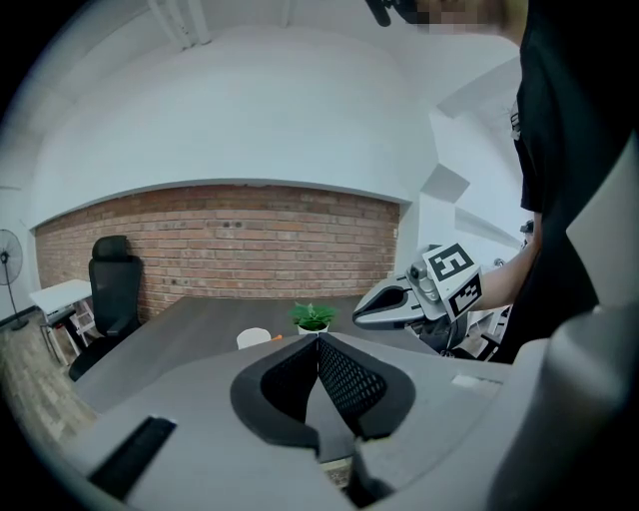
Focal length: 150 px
The brick wall @ column 231, row 251 is how far from the camera? Answer in a sentence. It may not be in the frame, in which case answer "can't see it".

It's about 800 mm away.

closest to cam between the spot at pixel column 197, row 232 and the spot at pixel column 389, row 234? Tell me briefly.

the spot at pixel column 197, row 232

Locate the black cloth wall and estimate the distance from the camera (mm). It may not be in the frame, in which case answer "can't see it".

can't see it

